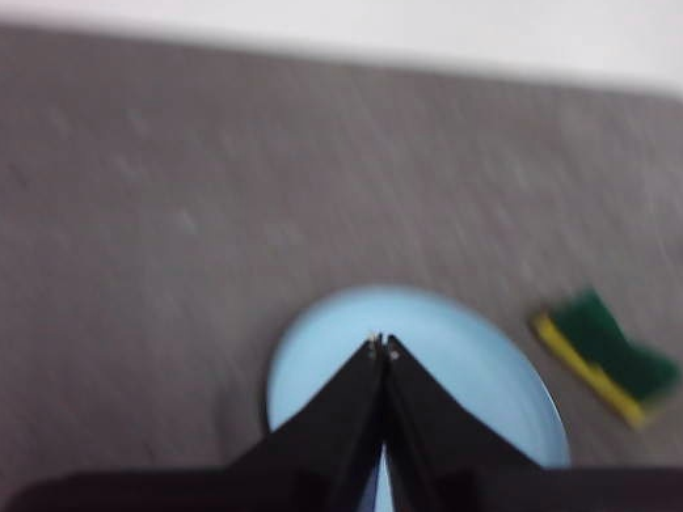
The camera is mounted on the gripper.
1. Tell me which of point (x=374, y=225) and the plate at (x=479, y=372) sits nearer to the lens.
The plate at (x=479, y=372)
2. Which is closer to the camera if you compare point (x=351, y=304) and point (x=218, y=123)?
Point (x=351, y=304)
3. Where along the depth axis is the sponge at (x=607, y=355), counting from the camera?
Approximately 47.4 centimetres
